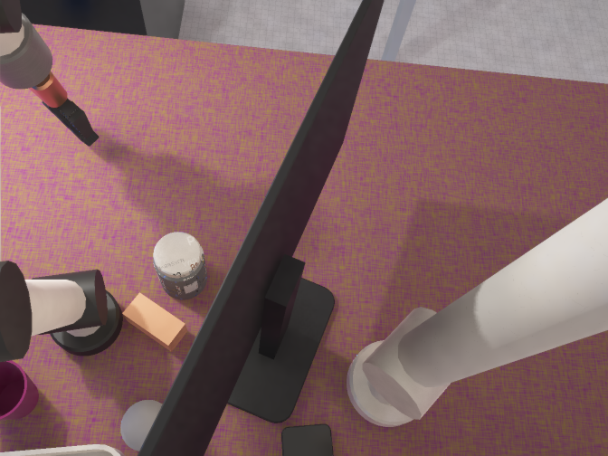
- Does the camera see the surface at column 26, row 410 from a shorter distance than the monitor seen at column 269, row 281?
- no
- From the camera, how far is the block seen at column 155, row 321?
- 82.3 centimetres
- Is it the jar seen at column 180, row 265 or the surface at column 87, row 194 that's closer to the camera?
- the jar seen at column 180, row 265
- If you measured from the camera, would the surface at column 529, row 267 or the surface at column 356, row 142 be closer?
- the surface at column 529, row 267
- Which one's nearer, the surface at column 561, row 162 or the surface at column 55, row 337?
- the surface at column 55, row 337
